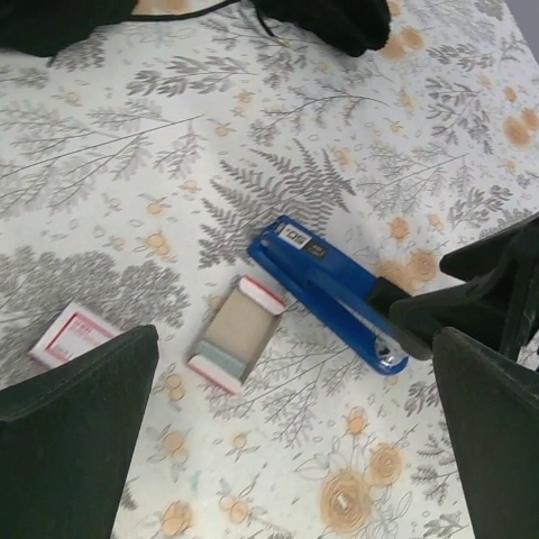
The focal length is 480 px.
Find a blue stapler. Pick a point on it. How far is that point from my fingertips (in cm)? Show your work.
Where the fingertips would meet: pixel (296, 335), depth ≈ 14.9 cm
Blue stapler: pixel (326, 280), depth ≈ 33.1 cm
Ahead = object depth − fingertip depth = 33.1 − 14.9 = 18.2 cm
Right of the fingertips ≈ 1.8 cm
Down from the fingertips ≈ -1.5 cm
Straight-line distance = √(ahead² + right² + down²) = √(18.2² + 1.8² + (-1.5)²) = 18.4 cm
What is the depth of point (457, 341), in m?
0.129
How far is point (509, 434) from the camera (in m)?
0.096
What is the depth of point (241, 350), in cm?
33.0
